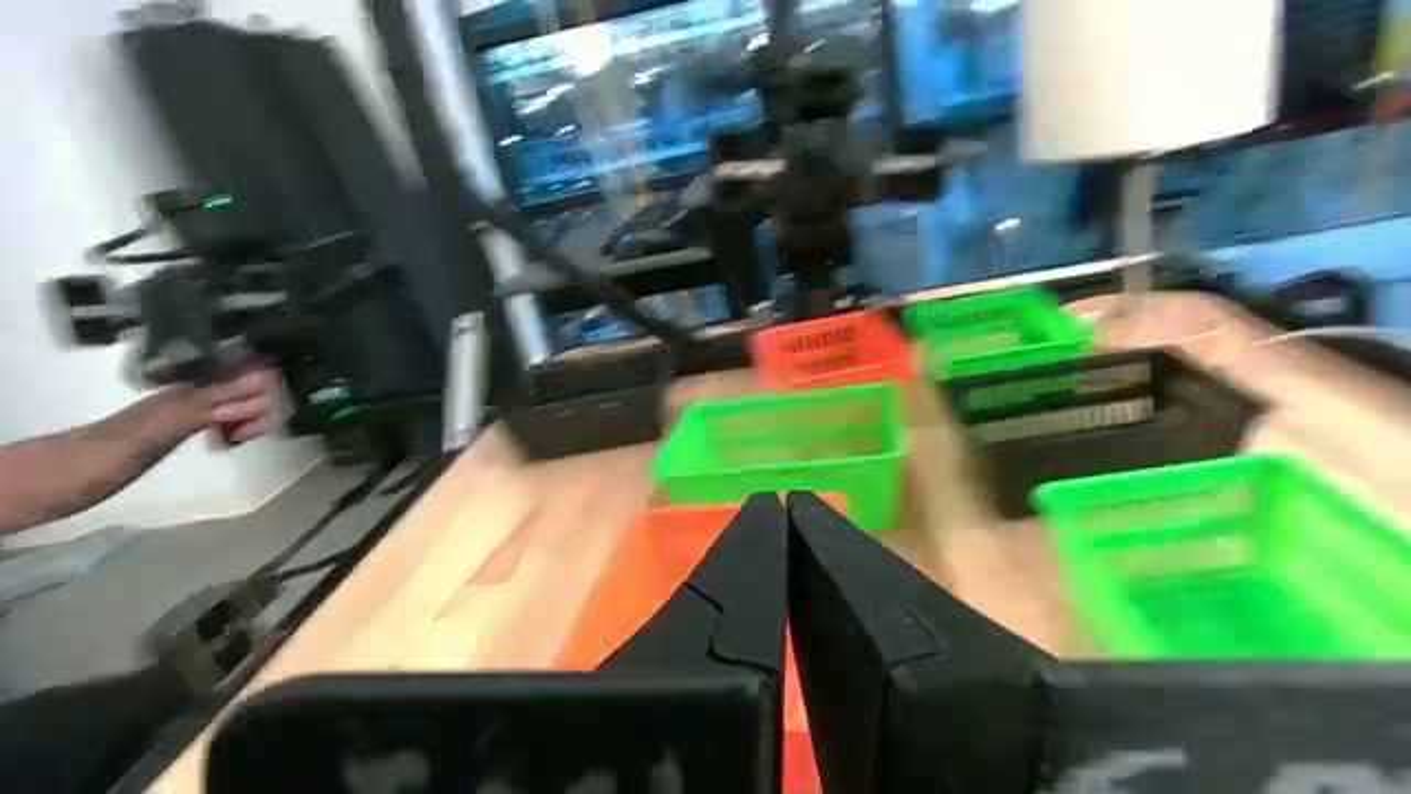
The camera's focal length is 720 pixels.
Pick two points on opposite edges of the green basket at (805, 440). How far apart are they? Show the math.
Actual size ≈ 14.9 cm
Edges: (658, 457), (902, 457)
Apparent size = 902 - 658 = 244 px
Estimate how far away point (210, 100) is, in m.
2.232
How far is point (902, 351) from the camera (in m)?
0.566
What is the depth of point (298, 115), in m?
2.487
